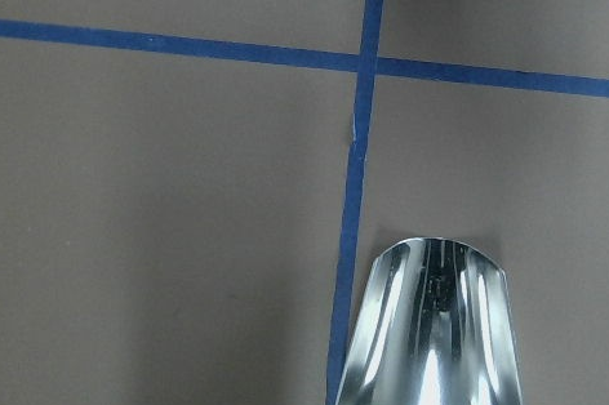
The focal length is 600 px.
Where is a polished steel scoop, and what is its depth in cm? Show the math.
Location: (431, 404)
Opposite edges: (343, 371), (518, 371)
Apparent size = 518 - 343 = 175 px
Actual size ≈ 9.2 cm
Depth = focal length * actual size / apparent size = 600 * 9.2 / 175 = 31.5 cm
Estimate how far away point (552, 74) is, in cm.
33.6
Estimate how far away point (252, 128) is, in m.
0.34
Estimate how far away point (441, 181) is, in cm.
33.6
